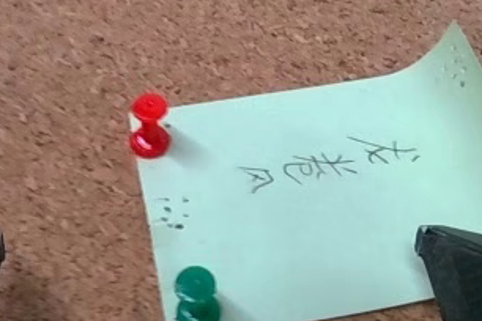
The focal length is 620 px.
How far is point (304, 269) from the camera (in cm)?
11.3
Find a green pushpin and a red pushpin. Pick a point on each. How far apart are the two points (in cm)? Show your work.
Green pushpin: pixel (197, 312), depth ≈ 10.7 cm
Red pushpin: pixel (148, 142), depth ≈ 12.6 cm
Difference across the image ≈ 3.2 cm
Depth difference = 12.6 − 10.7 = 1.9 cm
Distance = √(difference across the image² + depth difference²) = √(3.2² + 1.9²) = 3.7 cm
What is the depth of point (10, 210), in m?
0.12
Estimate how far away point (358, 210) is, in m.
0.12
